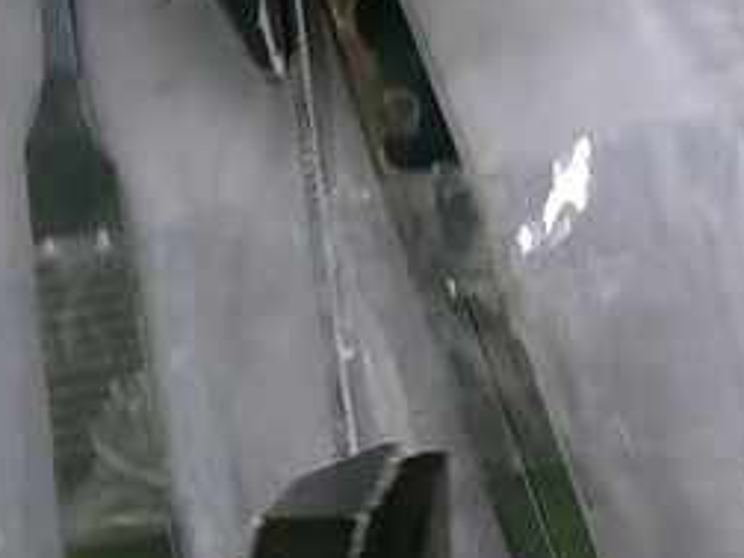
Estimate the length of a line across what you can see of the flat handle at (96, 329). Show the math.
Physical span: about 1.1 cm
Edge pixels: (38, 336), (144, 324)
Span in pixels = sqrt((144 - 38)^2 + (336 - 324)^2) = 107 px
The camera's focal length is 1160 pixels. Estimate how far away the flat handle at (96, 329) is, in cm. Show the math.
Depth = focal length * physical span / span in pixels = 1160 * 1.1 / 107 = 11.9 cm
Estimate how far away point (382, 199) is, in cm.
12.2
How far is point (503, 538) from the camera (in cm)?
11.2
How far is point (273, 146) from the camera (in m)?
0.12
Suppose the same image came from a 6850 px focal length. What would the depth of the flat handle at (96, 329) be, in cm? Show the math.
Depth = focal length * physical span / span in pixels = 6850 * 1.1 / 107 = 70.4 cm
